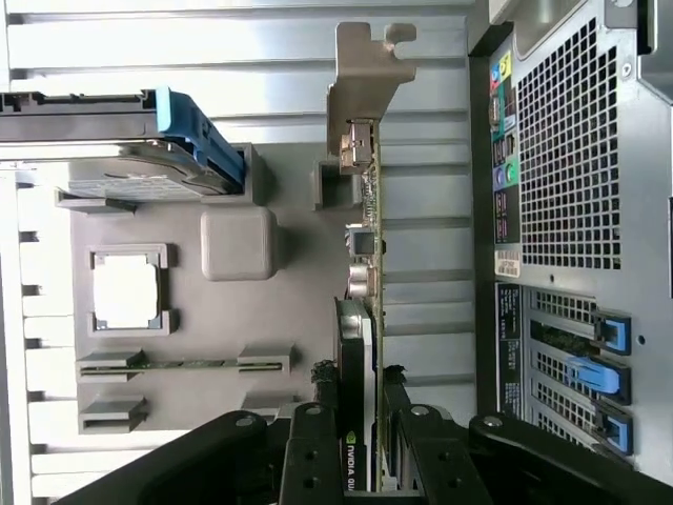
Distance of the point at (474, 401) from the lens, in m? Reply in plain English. The depth is 0.308 m.
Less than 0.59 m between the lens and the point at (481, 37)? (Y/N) Y
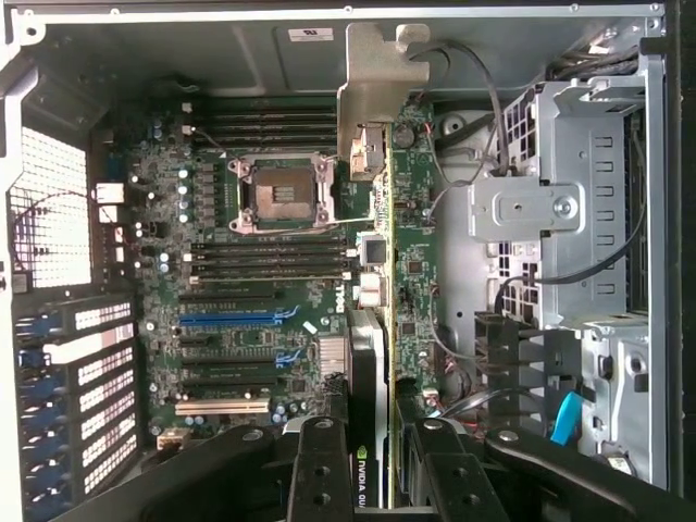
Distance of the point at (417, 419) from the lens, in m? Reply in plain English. The depth is 0.116 m.
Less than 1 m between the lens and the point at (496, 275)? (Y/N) Y
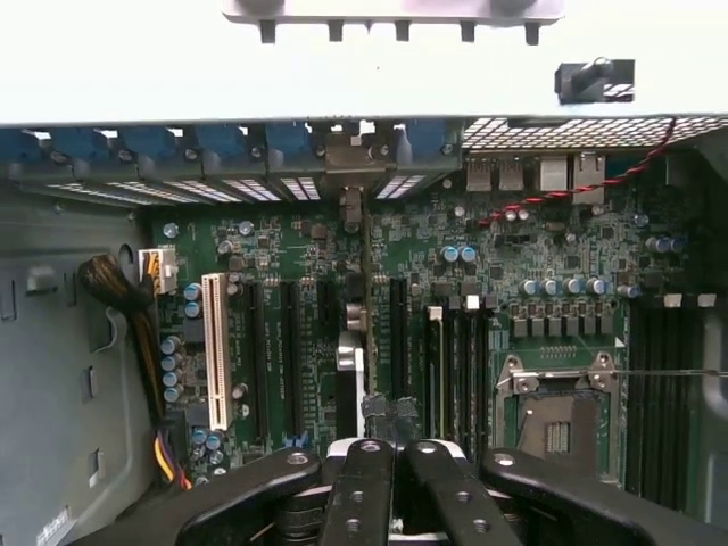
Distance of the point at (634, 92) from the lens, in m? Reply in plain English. The depth is 0.106 m.
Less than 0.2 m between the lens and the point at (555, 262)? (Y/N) N
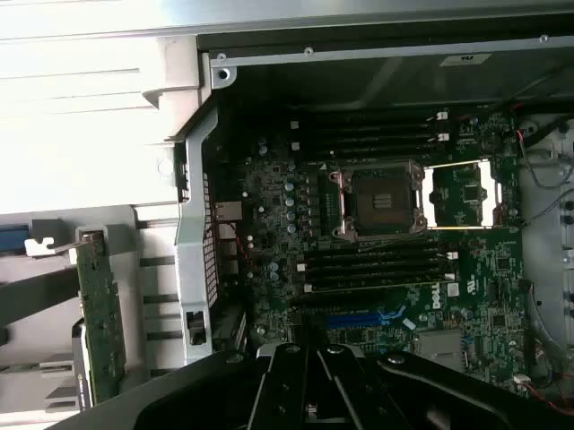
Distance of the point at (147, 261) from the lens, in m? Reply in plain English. The depth is 0.368 m.
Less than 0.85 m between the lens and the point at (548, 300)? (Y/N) Y
